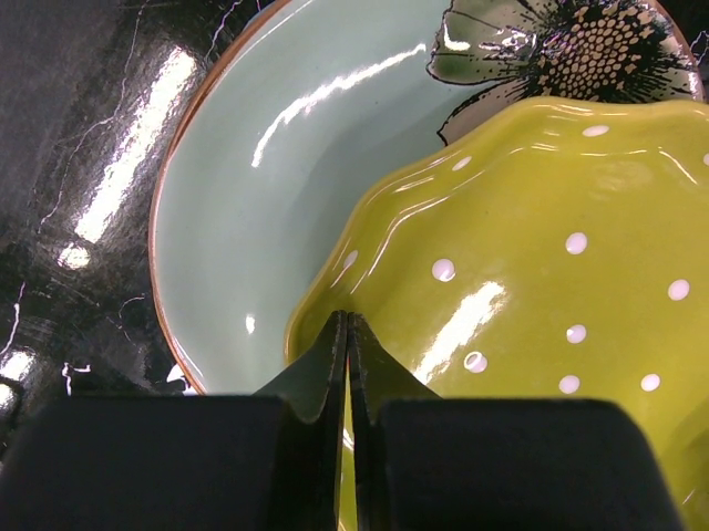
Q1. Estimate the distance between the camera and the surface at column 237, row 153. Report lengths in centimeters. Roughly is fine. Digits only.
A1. 13

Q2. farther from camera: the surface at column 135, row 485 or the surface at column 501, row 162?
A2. surface at column 501, row 162

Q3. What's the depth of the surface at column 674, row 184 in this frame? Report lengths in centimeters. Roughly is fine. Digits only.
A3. 14

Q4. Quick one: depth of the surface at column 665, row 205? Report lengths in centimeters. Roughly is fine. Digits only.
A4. 15

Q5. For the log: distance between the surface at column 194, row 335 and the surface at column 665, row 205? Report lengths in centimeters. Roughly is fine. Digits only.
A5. 16

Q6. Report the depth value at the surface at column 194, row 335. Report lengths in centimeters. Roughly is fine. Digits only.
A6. 14

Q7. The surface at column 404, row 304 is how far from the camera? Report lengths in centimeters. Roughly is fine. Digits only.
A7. 15

